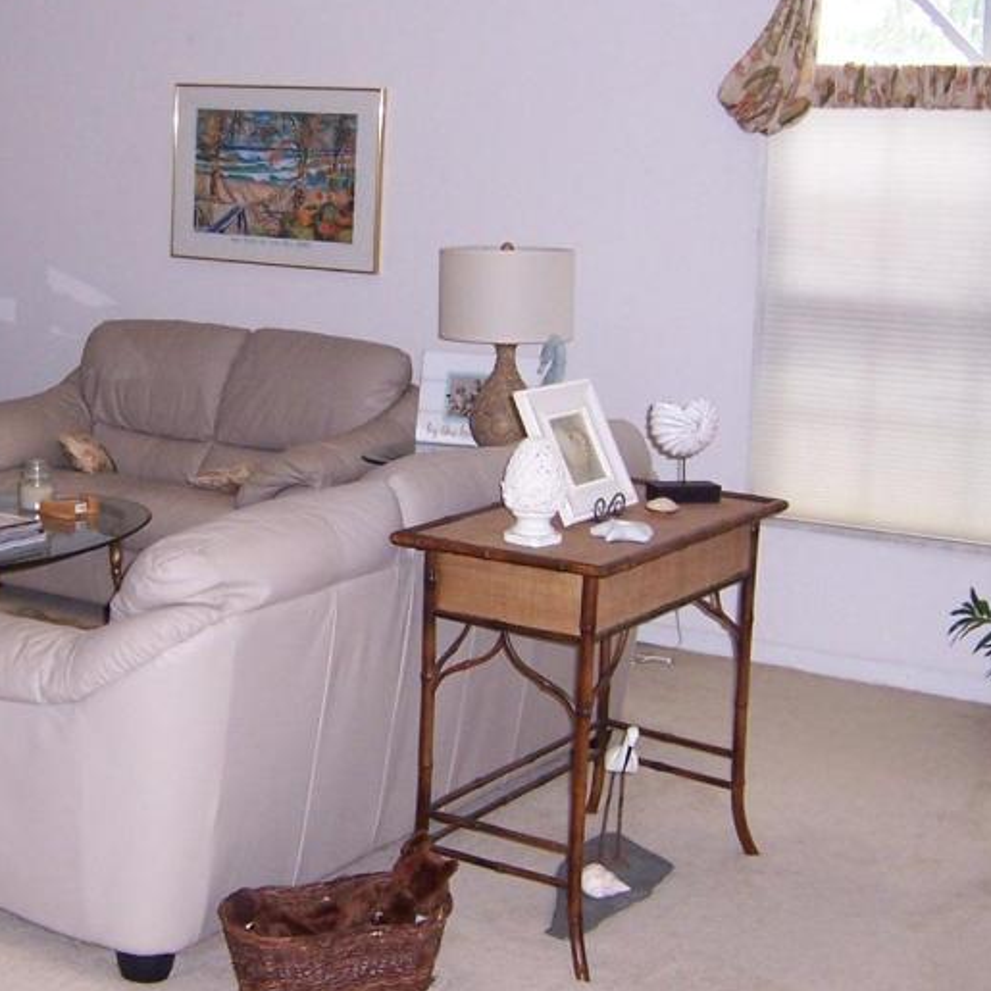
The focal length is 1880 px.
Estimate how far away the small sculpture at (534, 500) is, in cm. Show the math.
Opposite edges: (527, 438), (532, 548)
Actual span: about 21.4 cm
Apparent span = sqrt((532 - 527)^2 + (548 - 438)^2) = 110 px
Distance = focal length * actual span / apparent span = 1880 * 21.4 / 110 = 365.7 cm
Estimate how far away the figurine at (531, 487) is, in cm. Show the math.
Opposite edges: (527, 438), (532, 548)
Actual span: about 21.4 cm
Apparent span = sqrt((532 - 527)^2 + (548 - 438)^2) = 110 px
Distance = focal length * actual span / apparent span = 1880 * 21.4 / 110 = 365.7 cm
